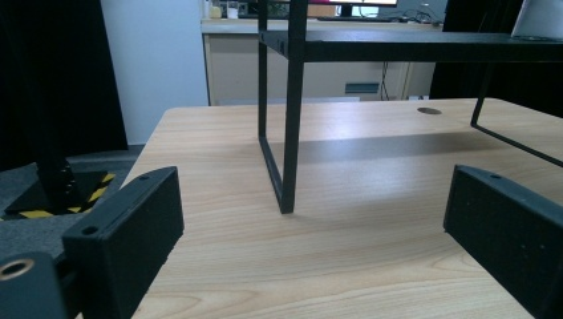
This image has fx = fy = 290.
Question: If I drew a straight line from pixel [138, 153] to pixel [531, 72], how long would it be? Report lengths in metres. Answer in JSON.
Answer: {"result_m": 2.00}

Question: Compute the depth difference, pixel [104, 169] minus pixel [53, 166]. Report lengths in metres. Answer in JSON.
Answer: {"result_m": 0.29}

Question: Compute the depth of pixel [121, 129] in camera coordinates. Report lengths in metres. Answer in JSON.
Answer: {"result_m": 1.48}

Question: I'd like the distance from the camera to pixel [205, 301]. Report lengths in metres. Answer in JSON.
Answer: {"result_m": 0.21}

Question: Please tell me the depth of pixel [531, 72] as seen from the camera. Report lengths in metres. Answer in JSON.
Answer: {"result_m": 1.21}

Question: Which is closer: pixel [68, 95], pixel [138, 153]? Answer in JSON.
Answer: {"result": "pixel [68, 95]"}

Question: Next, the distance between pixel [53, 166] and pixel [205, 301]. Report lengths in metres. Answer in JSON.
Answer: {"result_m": 1.44}

